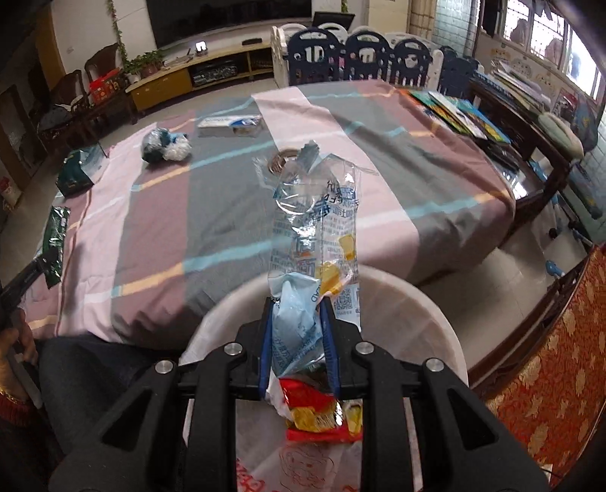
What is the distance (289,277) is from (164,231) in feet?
0.787

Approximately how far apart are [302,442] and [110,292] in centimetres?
30.3

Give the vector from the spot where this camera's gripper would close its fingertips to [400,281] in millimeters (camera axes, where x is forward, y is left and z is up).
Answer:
(89, -100, 0)

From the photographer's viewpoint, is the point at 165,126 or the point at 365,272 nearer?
the point at 365,272

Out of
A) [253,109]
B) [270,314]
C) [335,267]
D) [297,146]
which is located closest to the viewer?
[270,314]

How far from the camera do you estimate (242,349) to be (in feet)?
0.249

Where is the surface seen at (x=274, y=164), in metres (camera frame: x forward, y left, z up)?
(0.337, 0.039, 0.122)

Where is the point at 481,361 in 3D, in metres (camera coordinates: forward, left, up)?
(0.479, -0.547, -0.349)

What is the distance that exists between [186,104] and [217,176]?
204.0 centimetres

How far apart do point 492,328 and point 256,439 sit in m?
0.823

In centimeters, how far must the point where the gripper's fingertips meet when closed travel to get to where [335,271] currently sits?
2.9

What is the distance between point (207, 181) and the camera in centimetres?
32.9

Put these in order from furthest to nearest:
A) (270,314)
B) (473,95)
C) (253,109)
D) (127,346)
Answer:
(473,95) → (253,109) → (127,346) → (270,314)

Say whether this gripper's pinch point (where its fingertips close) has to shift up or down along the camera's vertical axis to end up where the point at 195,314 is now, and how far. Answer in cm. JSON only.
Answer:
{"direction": "down", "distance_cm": 3.9}

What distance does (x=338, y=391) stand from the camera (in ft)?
0.203

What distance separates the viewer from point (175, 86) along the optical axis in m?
1.567

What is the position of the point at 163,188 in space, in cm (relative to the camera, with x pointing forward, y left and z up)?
(33.2, 22.8, 9.5)

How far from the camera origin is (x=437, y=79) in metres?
1.285

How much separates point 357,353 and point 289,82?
5.321 ft

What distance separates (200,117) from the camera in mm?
466

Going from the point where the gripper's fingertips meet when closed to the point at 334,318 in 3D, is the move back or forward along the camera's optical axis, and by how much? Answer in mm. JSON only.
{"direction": "back", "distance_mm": 32}

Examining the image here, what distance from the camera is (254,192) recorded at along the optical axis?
306 mm

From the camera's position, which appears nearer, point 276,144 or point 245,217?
point 245,217

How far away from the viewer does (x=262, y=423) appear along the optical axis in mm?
261

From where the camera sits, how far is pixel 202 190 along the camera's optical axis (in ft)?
1.045

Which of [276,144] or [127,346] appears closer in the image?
[127,346]

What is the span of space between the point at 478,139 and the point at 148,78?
8.314 feet
